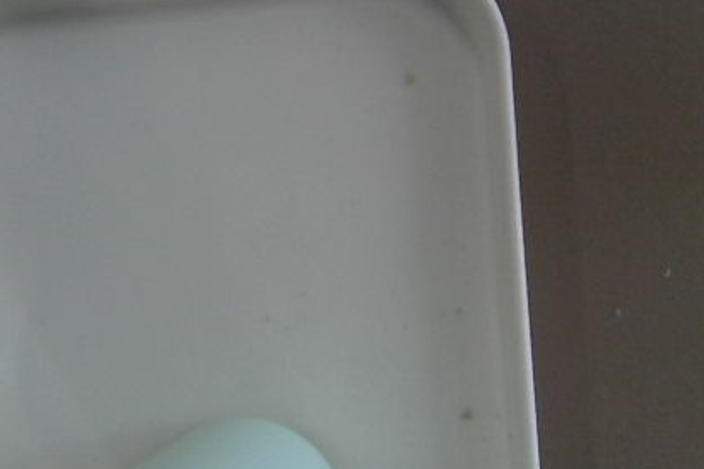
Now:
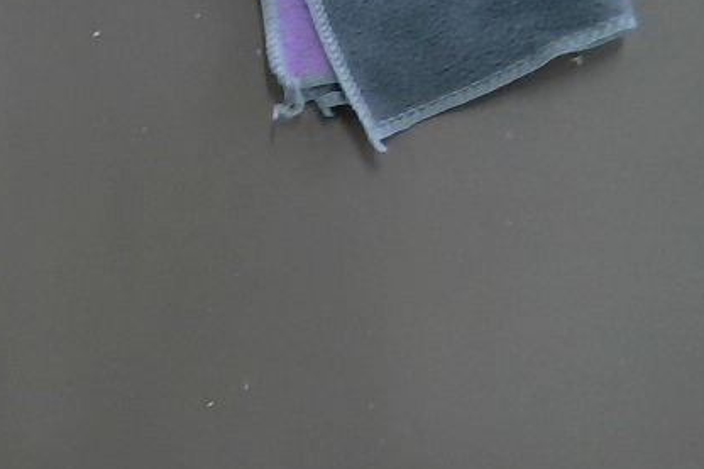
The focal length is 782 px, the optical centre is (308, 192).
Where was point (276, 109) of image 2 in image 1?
out of view
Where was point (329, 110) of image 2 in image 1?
out of view
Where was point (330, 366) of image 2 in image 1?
out of view
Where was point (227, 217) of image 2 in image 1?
out of view
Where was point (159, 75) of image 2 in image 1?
out of view
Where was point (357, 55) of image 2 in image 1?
out of view
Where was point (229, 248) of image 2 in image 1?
out of view
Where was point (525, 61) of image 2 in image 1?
out of view
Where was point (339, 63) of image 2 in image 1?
out of view
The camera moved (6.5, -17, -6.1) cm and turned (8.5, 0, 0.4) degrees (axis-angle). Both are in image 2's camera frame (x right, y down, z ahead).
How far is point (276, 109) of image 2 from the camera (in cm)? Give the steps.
Same point in image 1: out of view, so can't triangulate
Estimated depth ~ 29.4 cm
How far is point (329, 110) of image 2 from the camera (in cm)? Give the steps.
Same point in image 1: out of view, so can't triangulate
Estimated depth ~ 29.4 cm
